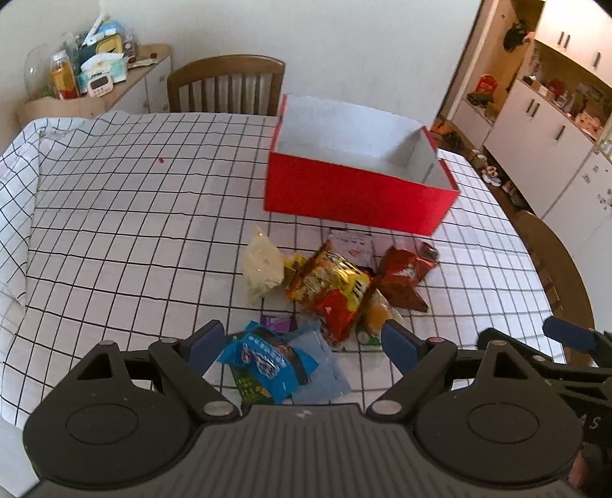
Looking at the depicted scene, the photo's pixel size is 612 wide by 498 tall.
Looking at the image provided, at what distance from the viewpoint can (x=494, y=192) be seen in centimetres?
197.5

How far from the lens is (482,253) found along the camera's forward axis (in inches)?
18.09

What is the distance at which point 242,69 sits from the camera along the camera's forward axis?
0.89 m

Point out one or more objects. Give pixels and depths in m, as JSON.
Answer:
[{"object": "checked tablecloth", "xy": [126, 230], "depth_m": 0.376}]

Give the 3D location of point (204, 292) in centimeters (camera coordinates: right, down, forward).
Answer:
(-12.4, 4.7, 34.4)

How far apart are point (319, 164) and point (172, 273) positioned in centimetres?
23.7

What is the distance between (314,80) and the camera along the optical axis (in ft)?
3.64

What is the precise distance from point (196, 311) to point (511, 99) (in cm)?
281.8

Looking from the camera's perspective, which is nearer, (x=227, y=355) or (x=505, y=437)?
(x=505, y=437)

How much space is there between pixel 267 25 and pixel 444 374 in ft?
4.14

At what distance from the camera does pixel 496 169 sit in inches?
83.32

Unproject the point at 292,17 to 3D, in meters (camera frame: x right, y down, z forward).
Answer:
(-0.040, -0.943, 0.849)

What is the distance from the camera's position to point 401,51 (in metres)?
0.97

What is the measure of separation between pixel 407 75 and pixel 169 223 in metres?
1.25

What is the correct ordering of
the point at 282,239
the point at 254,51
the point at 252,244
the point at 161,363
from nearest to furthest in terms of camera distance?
1. the point at 161,363
2. the point at 252,244
3. the point at 282,239
4. the point at 254,51

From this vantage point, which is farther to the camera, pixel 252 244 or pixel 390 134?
pixel 390 134

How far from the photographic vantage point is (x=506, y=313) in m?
0.39

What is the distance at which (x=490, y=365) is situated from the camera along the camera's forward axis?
0.07 m
